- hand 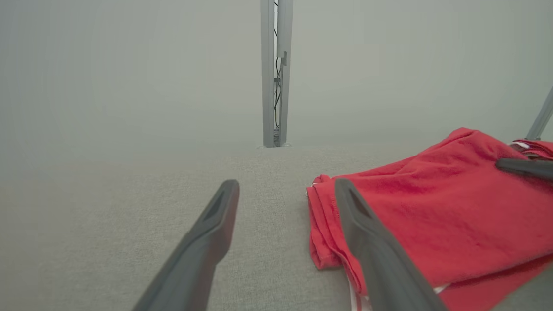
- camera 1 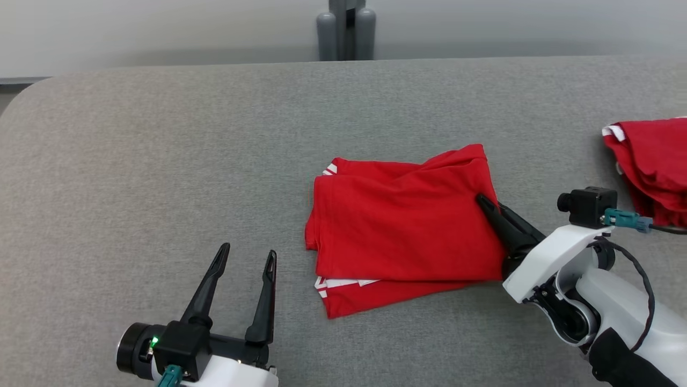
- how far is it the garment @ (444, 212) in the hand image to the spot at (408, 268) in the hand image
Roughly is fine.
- About 0.18 metres.
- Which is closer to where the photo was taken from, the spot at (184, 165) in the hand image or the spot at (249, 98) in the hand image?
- The spot at (184, 165) in the hand image.
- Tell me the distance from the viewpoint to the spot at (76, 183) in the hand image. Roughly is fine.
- About 0.34 metres.
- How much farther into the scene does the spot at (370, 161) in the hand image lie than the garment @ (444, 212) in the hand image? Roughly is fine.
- About 0.17 metres.
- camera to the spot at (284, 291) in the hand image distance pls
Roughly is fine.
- About 0.19 metres.
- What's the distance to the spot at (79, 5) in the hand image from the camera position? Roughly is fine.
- About 0.49 metres.
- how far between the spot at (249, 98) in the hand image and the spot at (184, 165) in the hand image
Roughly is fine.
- About 0.33 metres.
